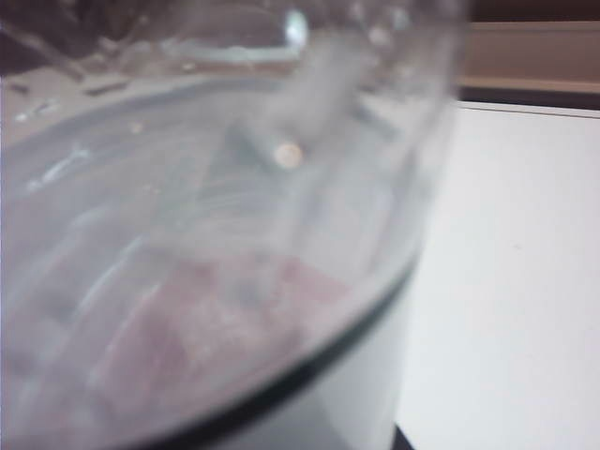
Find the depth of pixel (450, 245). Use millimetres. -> 241 millimetres
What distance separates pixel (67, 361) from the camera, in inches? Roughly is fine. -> 11 inches
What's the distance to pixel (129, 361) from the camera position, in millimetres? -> 272 millimetres
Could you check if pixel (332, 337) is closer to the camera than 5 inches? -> no
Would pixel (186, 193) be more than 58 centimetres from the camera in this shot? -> no
